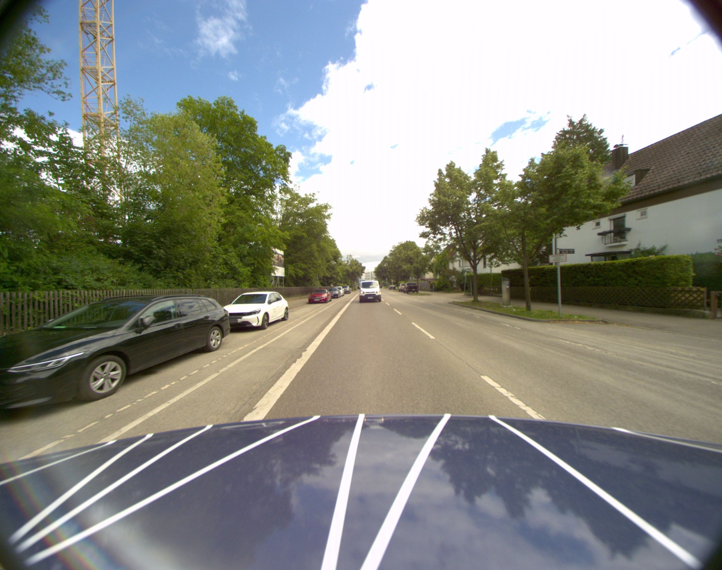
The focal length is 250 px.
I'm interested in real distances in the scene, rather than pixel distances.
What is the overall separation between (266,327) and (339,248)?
51.8 metres

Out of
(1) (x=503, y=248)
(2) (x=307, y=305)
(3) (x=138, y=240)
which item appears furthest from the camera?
(2) (x=307, y=305)

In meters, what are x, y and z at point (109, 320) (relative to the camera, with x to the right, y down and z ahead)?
(-5.35, 0.69, 5.37)

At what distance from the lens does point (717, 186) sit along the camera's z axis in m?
12.4

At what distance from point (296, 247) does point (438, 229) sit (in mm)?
21324

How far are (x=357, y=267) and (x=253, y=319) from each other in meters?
66.5

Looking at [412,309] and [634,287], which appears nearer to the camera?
[634,287]

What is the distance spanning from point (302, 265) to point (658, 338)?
96.4ft

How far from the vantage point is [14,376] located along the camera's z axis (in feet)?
9.95

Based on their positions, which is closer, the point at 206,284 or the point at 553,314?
the point at 553,314

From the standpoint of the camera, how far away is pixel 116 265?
10801 mm

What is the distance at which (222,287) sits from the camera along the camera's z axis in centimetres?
1575

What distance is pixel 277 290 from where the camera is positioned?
2397cm

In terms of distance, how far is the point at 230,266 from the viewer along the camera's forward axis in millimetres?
17324

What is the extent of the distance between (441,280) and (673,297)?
103 ft

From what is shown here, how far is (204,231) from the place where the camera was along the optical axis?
1337cm

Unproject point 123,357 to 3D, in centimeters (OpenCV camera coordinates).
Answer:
(-383, 111, 405)

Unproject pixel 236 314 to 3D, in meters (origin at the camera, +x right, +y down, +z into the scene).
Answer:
(-4.51, 0.96, 9.04)

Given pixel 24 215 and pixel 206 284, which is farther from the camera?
pixel 206 284

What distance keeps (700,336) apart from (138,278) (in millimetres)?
19104

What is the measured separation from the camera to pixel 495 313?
41.8 ft

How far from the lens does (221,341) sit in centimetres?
678

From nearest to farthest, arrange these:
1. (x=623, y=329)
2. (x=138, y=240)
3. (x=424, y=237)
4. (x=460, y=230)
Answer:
(x=623, y=329), (x=138, y=240), (x=460, y=230), (x=424, y=237)
